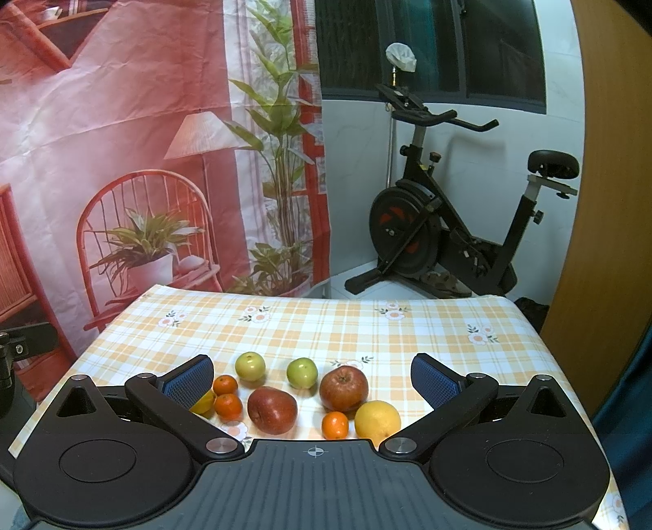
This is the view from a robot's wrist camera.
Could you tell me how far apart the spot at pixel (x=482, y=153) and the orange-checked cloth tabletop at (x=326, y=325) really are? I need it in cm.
around 123.5 cm
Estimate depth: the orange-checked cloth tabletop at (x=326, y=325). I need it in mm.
around 570 mm
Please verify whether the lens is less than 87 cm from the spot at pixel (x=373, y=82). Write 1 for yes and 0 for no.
0
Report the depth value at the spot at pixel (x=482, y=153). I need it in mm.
around 1197 mm
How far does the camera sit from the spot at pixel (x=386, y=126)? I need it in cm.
around 155.8 cm
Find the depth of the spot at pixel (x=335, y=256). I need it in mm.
around 1719 mm
